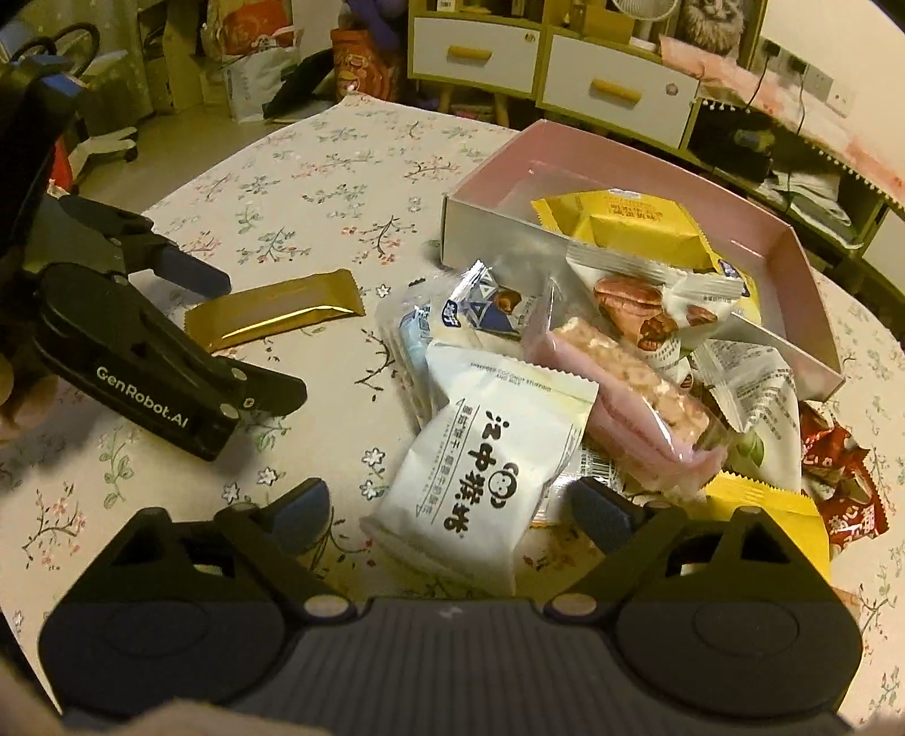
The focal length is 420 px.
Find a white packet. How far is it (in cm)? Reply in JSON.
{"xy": [457, 509], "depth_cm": 13.5}
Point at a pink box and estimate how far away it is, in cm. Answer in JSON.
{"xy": [488, 215], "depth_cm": 20.8}
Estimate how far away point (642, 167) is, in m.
0.309
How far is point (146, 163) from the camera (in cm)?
115.5
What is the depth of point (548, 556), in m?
0.149
